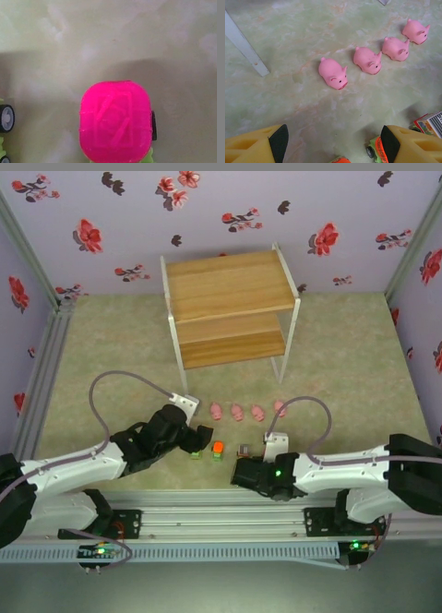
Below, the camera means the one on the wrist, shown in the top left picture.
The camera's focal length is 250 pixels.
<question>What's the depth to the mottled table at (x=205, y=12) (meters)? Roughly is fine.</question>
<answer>0.12m.</answer>
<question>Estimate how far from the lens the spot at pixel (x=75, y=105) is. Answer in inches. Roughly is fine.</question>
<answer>5in.</answer>
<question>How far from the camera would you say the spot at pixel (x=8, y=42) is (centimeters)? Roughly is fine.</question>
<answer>13cm.</answer>
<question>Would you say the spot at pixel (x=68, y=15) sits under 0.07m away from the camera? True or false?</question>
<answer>False.</answer>
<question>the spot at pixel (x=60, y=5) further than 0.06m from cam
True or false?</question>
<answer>True.</answer>
